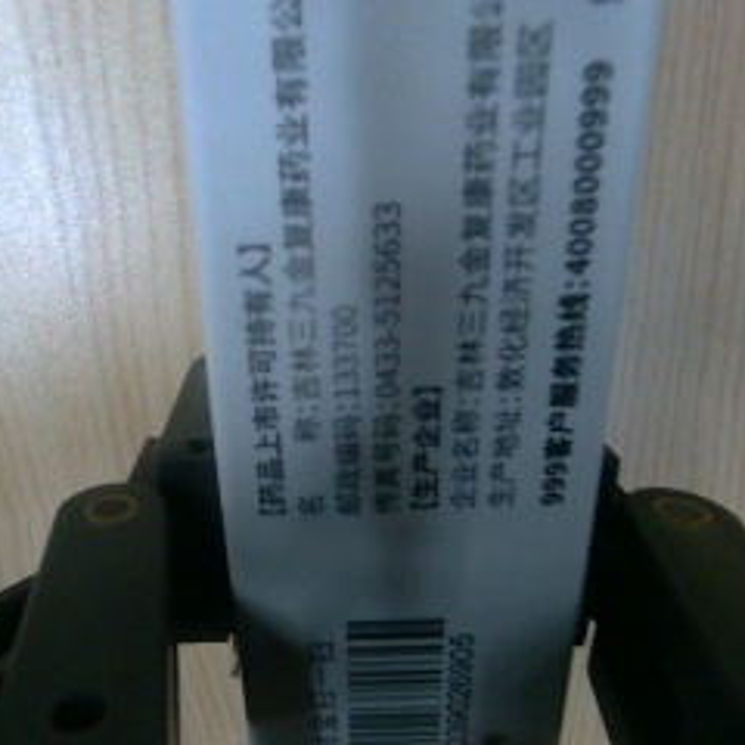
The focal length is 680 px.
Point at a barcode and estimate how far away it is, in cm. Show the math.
Pixel: (395, 647)
Endpoints: (349, 681), (442, 681)
Apparent size = 442 - 349 = 93 px
True size: about 1.0 cm
Distance from the camera = focal length * true size / apparent size = 680 * 1.0 / 93 = 7.3 cm
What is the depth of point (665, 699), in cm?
6.0
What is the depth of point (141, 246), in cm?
13.7
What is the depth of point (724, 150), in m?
0.133
